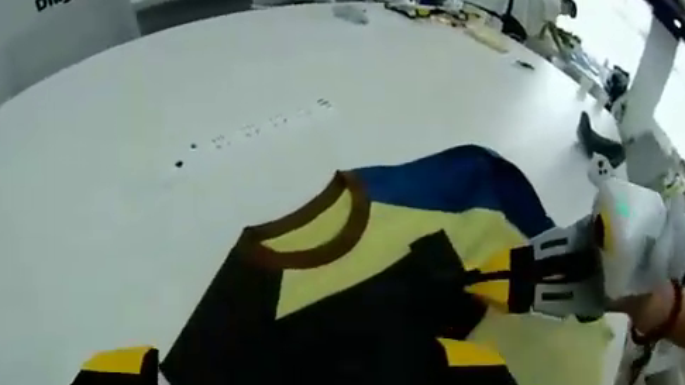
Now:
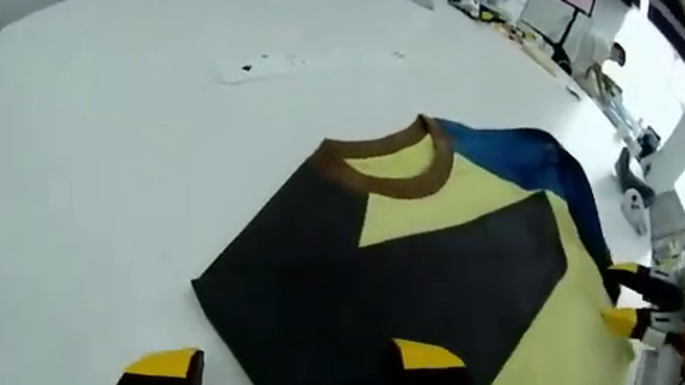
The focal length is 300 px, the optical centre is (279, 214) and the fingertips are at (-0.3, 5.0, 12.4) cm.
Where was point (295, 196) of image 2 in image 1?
[223, 286]
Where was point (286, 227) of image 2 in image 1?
[218, 314]
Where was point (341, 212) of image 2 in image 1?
[261, 292]
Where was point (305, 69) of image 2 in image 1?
[234, 147]
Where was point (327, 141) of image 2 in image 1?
[247, 229]
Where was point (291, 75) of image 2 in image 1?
[222, 156]
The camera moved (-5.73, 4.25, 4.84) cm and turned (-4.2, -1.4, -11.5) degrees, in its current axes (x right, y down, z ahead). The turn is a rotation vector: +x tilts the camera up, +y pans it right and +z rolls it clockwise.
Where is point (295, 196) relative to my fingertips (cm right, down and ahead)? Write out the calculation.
Same point in image 1: (223, 286)
Lens distortion: small
Without the rotation = (223, 286) rotated by (4.2, 1.4, 11.5) degrees = (220, 251)
Disparity in x = 220 − 295 = -75 px
Pixels from centre = 220 − 279 = -59 px
Depth = (focal length × move right − pixels from centre × move ahead) / disparity = (300 × (-5.73) − (-59) × 4.84) / (-75) = (-1719 − (-285.56)) / (-75) = -1433.44 / (-75) = 19.1 cm
Right of the camera = (x − centre x) × depth / focal length = (295 − 279) × 19.1 / 300 = 1.0 cm
Down from the camera = (y − centre y) × depth / focal length = (196 − 214) × 19.1 / 300 = -1.1 cm
From the fingertips = (right, down, depth) − fingertips = (1.0, -1.1, 19.1) − (-0.3, 5.0, 12.4) = (1.3, -6.1, 6.7) cm
Is that point where the fingertips would close? no
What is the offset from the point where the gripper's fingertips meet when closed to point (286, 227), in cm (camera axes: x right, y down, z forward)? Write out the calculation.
Same point in image 1: (218, 314)
Lens distortion: too large to triangulate
Depth ≈ 17.4 cm
Right of the camera = (x − centre x) × depth / focal length = (286 − 279) × 17.4 / 300 = 0.4 cm
Down from the camera = (y − centre y) × depth / focal length = (227 − 214) × 17.4 / 300 = 0.8 cm
From the fingertips = (right, down, depth) − fingertips = (0.4, 0.8, 17.4) − (-0.3, 5.0, 12.4) = (0.7, -4.2, 5.0) cm
Is that point where the fingertips would close? no
